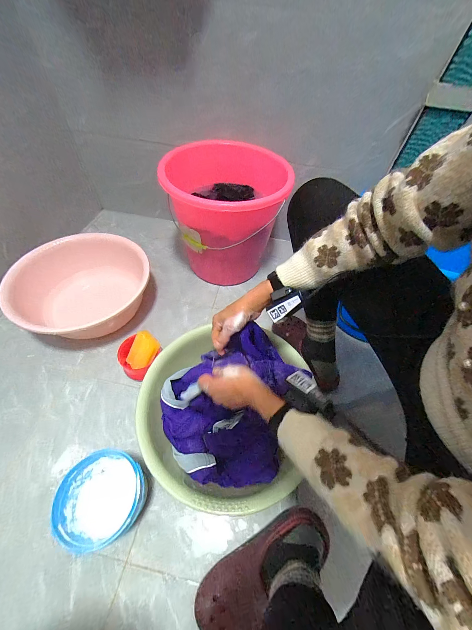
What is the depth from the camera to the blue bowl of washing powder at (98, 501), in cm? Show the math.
Edge pixels: (99, 450), (98, 550)
Physical size across the view: about 18.3 cm
Apparent size = sqrt((99 - 98)^2 + (550 - 450)^2) = 100 px
Focal length: about 240 px
Depth = focal length * physical size / apparent size = 240 * 18.3 / 100 = 43.9 cm
